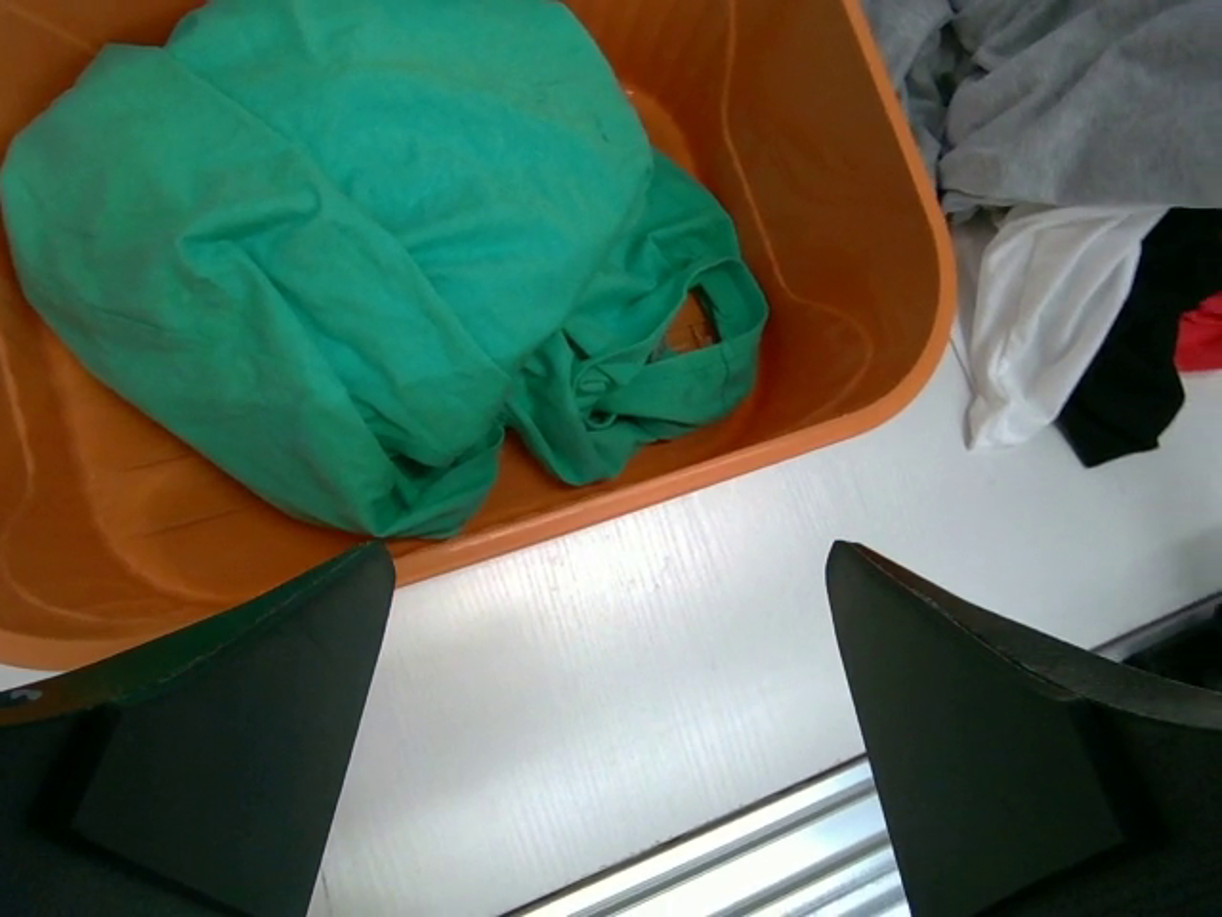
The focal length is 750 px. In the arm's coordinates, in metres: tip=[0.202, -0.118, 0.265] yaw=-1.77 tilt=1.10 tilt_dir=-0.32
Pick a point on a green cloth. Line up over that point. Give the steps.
Green cloth: pixel (358, 239)
Going straight down, the gripper lands at: (501, 596)
Error right in the image ~ -0.071 m
Error up in the image ~ 0.141 m
Image right, in the arm's axes = (cos(yaw), sin(yaw)) = (cos(-1.77), sin(-1.77)) = (-0.198, -0.980)
Image up, in the arm's axes = (-sin(yaw), cos(yaw)) = (0.980, -0.198)
Move = error right * image right + error up * image up = -0.071 * (-0.198, -0.980) + 0.141 * (0.980, -0.198) = (0.152, 0.042) m
Goal = tip + move = (0.202, -0.118) + (0.152, 0.042) = (0.354, -0.076) m
Distance to move = sqrt(0.152**2 + 0.042**2) = 0.158 m
Already lined up (within 0.02 m)? 0.158 >= 0.02, so no
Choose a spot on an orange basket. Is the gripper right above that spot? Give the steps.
Orange basket: pixel (128, 539)
Going straight down, the gripper lands at: (501, 596)
Error right in the image ~ -0.172 m
Error up in the image ~ 0.023 m
Image right, in the arm's axes = (cos(yaw), sin(yaw)) = (cos(-1.77), sin(-1.77)) = (-0.198, -0.980)
Image up, in the arm's axes = (-sin(yaw), cos(yaw)) = (0.980, -0.198)
Move = error right * image right + error up * image up = -0.172 * (-0.198, -0.980) + 0.023 * (0.980, -0.198) = (0.057, 0.164) m
Goal = tip + move = (0.202, -0.118) + (0.057, 0.164) = (0.259, 0.046) m
Distance to move = sqrt(0.057**2 + 0.164**2) = 0.174 m
Lined up (within 0.02 m)? 0.174 >= 0.02, so no
